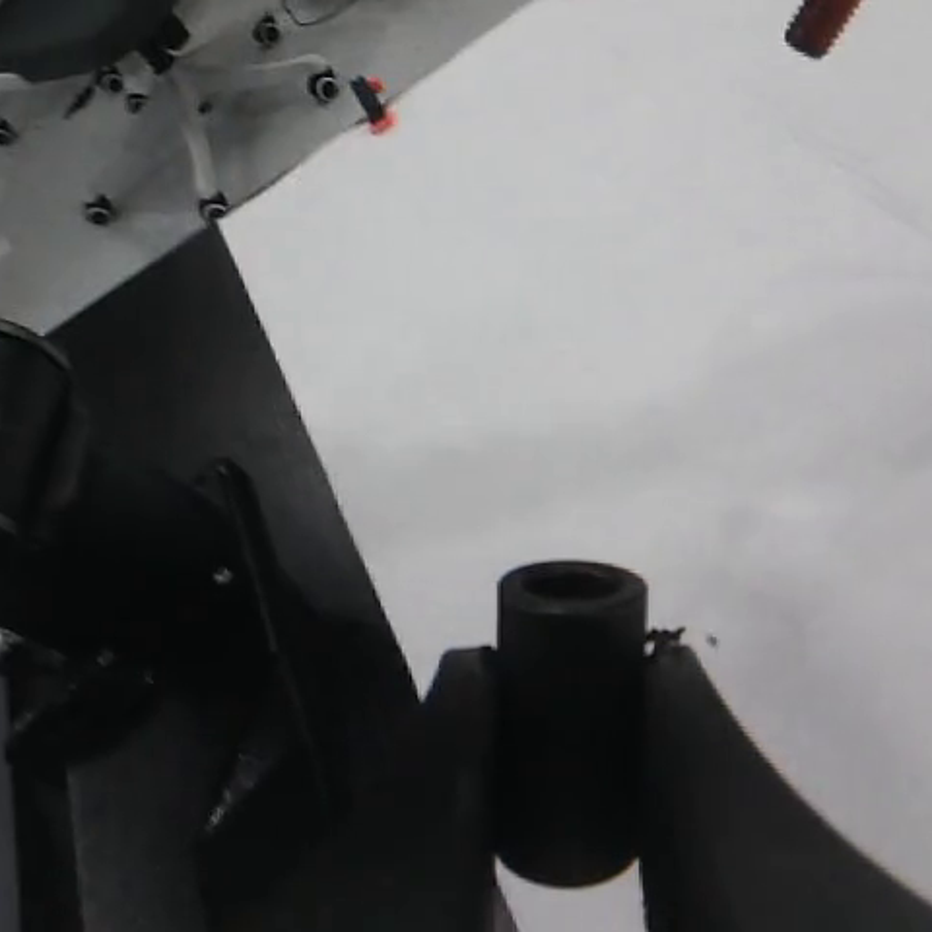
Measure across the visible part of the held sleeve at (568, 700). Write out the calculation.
Actual size: about 3.6 cm
Edges: (560, 886), (574, 562)
Apparent size = sqrt((574 - 560)^2 + (886 - 562)^2) = 324 px
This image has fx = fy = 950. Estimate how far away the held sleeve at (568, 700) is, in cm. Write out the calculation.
Distance = focal length * actual size / apparent size = 950 * 3.6 / 324 = 10.6 cm
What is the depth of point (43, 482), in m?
0.40
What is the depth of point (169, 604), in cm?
46.4
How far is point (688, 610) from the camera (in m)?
0.39
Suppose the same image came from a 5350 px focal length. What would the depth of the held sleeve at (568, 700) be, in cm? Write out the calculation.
Distance = focal length * actual size / apparent size = 5350 * 3.6 / 324 = 59.4 cm
